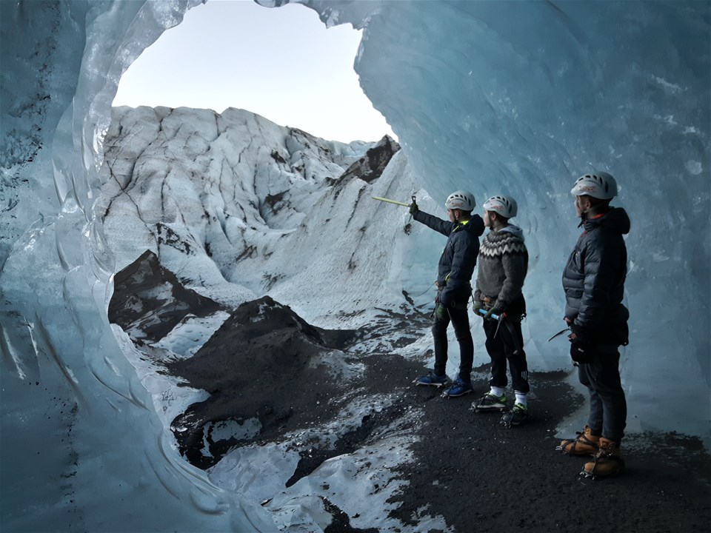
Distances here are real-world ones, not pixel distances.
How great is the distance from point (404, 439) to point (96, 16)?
348 centimetres

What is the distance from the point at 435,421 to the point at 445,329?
2.86 ft

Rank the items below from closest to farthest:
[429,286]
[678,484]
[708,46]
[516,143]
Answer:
[678,484] → [708,46] → [516,143] → [429,286]

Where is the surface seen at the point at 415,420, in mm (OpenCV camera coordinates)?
(503, 1303, 4520)

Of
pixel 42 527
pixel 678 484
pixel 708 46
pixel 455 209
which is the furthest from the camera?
pixel 455 209

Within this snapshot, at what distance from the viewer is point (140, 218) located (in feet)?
51.3

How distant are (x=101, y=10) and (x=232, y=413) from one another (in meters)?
3.88

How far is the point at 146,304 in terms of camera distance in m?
10.6

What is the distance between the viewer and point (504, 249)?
393cm

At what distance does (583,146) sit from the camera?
14.9ft

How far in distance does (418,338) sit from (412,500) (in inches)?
199

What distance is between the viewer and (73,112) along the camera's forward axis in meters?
2.75

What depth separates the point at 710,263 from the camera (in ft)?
12.0

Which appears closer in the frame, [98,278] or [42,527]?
[42,527]

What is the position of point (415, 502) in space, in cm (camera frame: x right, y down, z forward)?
(36, 141, 321)

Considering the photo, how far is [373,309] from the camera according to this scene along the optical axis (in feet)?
34.0

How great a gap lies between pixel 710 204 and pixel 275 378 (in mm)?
4663

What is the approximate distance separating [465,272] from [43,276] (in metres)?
3.12

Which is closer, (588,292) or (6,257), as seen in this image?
(6,257)

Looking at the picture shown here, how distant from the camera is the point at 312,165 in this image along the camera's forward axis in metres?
23.1

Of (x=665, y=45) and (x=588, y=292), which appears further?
(x=665, y=45)

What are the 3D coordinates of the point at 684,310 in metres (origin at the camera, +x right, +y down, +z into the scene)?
(2.37, 0.32, 3.86)

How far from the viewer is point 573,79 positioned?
455 centimetres
